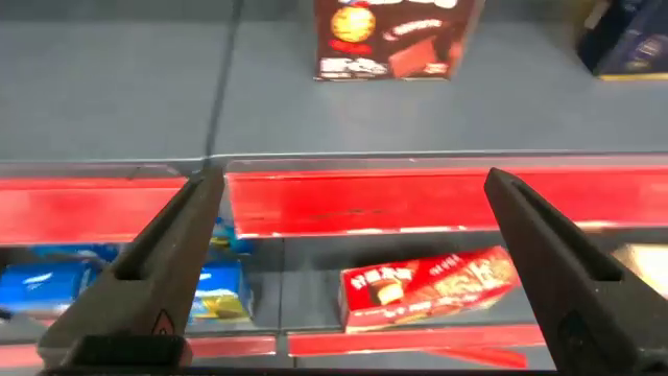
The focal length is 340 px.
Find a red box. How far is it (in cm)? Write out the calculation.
Location: (428, 287)
Edges: (425, 259), (433, 314)
Size in pixels = √((433 - 425)² + (314 - 259)²) = 56 px
True size ≈ 8.0 cm
Depth = focal length · true size / size in pixels = 340 · 8.0 / 56 = 48.6 cm
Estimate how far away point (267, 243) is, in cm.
57.9
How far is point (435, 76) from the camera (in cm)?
21.7
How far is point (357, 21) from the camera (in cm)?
18.6
